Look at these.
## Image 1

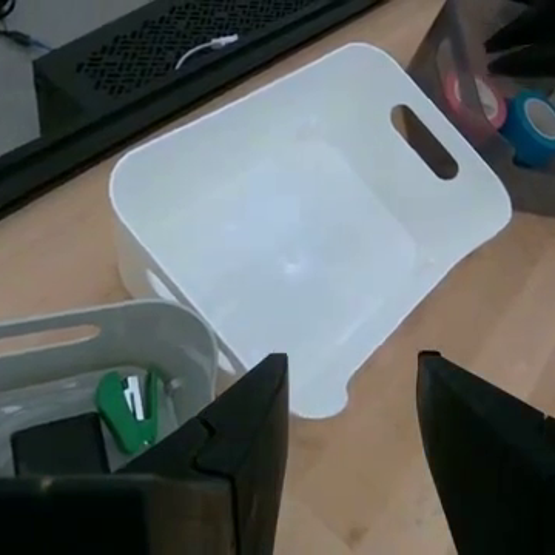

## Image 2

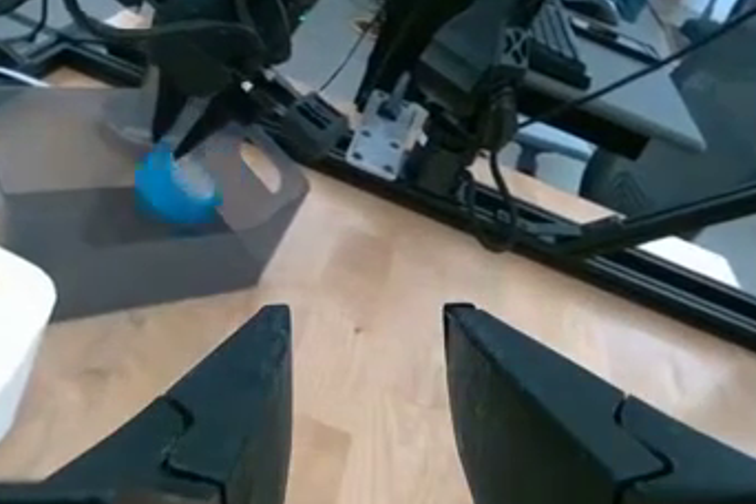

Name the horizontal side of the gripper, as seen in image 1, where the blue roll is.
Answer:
right
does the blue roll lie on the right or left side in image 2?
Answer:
left
